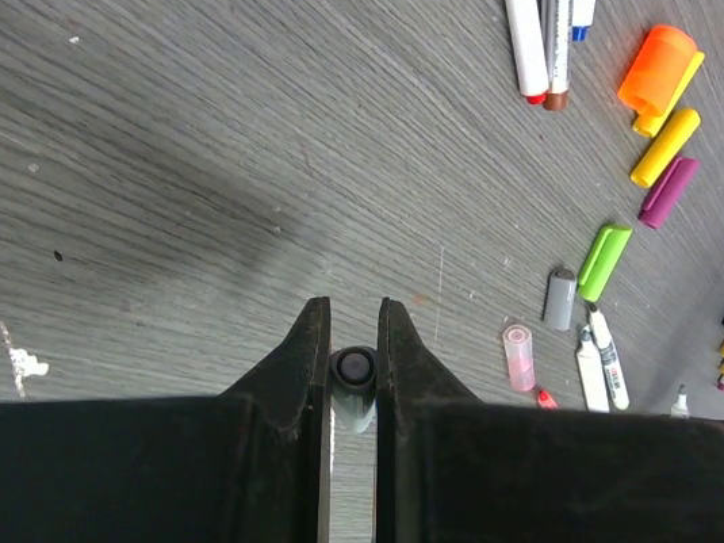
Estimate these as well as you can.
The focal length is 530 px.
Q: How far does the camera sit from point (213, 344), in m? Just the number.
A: 0.167
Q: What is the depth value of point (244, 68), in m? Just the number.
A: 0.135
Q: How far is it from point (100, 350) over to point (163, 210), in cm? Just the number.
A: 4.3
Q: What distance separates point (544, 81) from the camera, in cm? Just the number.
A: 18.7
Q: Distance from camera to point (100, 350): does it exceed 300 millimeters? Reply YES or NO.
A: NO.
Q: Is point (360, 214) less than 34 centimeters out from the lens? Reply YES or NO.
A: YES.
